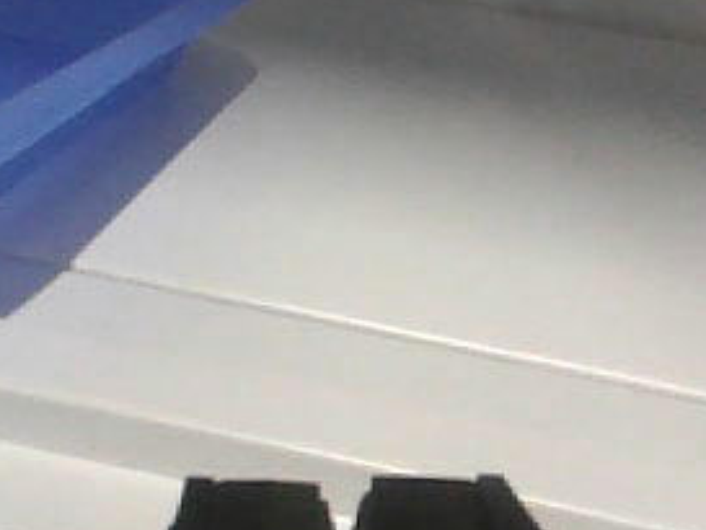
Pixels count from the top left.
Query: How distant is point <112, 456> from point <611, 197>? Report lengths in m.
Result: 0.192 metres
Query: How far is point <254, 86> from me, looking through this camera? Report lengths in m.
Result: 0.402 metres
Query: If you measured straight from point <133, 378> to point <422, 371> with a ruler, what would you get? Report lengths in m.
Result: 0.054 metres
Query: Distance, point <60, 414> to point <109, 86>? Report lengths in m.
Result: 0.087 metres
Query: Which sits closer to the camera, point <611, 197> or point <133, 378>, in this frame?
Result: point <133, 378>
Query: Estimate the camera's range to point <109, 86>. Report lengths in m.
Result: 0.267 metres
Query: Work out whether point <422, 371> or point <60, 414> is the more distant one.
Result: point <422, 371>
